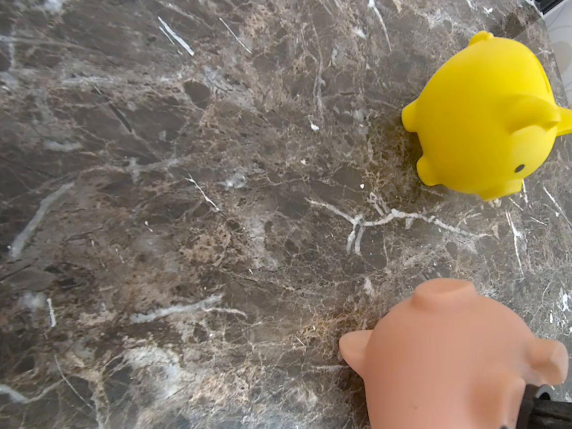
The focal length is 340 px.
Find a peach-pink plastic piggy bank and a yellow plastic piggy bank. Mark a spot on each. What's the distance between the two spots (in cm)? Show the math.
Peach-pink plastic piggy bank: at (447, 360), depth ≈ 16.8 cm
Yellow plastic piggy bank: at (488, 120), depth ≈ 25.3 cm
Gap in the image plane ≈ 15.8 cm
Depth gap = 25.3 - 16.8 = 8.5 cm
Distance = √(gap in the image plane² + depth gap²) = √(15.8² + 8.5²) = 17.9 cm
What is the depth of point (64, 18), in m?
0.180
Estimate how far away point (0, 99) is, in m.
0.159
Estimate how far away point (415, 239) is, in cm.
30.0
